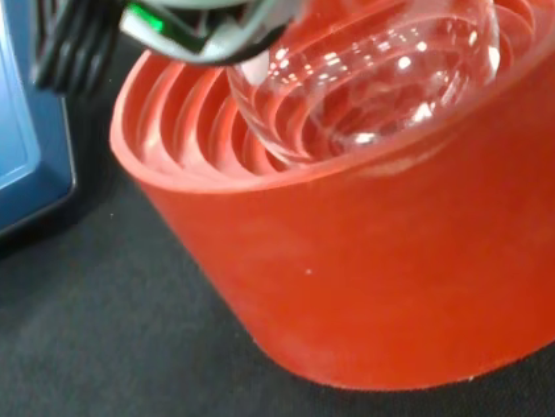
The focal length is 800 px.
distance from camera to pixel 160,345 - 17.8 cm
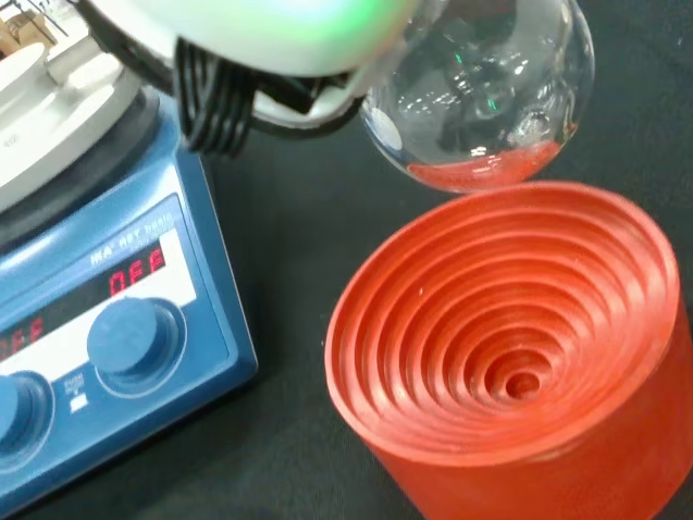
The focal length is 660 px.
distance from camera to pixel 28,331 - 29.1 cm
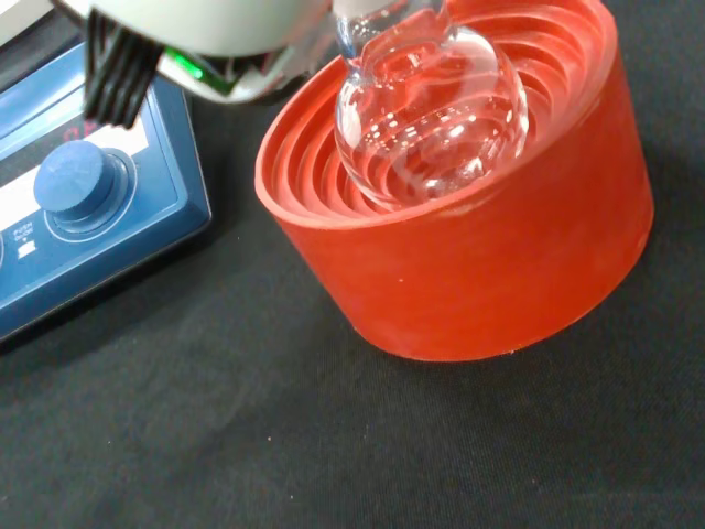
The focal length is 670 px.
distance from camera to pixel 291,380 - 19.0 cm
